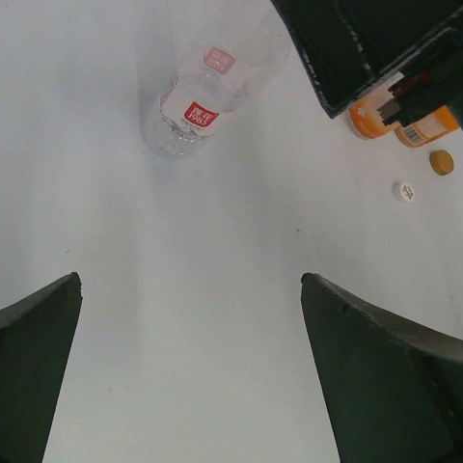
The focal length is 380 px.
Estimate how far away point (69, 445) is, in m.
0.299
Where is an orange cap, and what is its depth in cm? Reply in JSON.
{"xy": [441, 162], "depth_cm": 57.2}
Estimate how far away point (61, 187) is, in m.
0.347
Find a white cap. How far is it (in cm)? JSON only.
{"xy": [404, 192], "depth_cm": 52.0}
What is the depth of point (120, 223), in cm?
36.0
